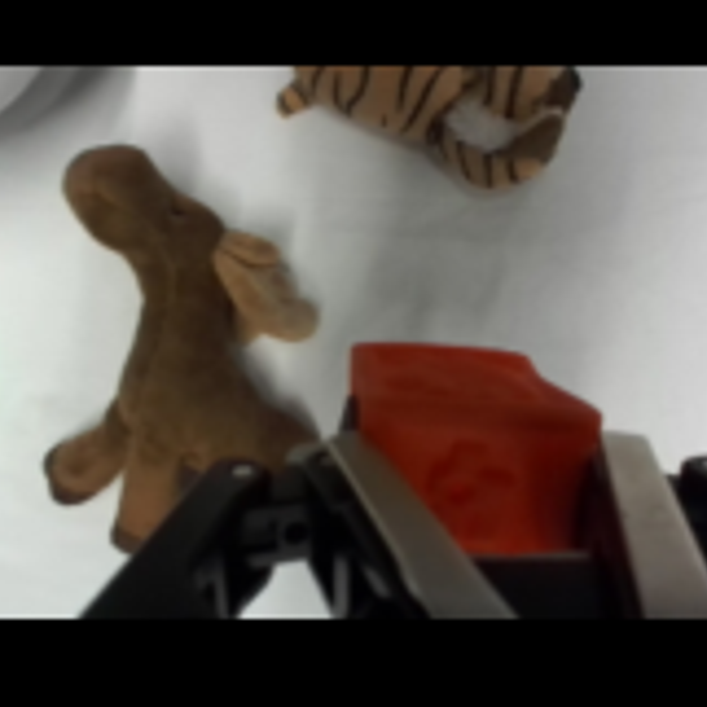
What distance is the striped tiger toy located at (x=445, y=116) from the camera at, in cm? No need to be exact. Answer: It's 22 centimeters away.
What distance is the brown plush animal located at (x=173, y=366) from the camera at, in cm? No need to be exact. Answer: It's 22 centimeters away.
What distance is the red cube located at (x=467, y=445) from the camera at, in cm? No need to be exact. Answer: It's 11 centimeters away.
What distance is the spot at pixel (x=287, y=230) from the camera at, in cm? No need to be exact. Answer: It's 27 centimeters away.
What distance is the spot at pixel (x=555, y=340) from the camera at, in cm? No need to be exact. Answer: It's 28 centimeters away.
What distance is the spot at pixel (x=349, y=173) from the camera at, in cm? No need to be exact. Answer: It's 26 centimeters away.
